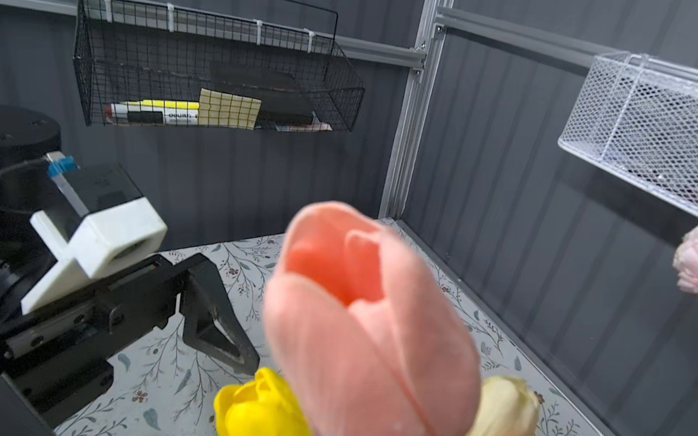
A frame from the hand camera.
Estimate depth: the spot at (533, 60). about 55.7 centimetres
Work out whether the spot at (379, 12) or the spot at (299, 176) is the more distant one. the spot at (299, 176)
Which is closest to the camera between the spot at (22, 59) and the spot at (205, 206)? the spot at (22, 59)
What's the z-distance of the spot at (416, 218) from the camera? about 89.2 centimetres
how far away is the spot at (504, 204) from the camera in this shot about 64.7 centimetres
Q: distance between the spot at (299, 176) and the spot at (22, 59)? about 43.2 centimetres
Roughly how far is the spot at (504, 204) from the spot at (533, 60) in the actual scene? about 24.0 centimetres
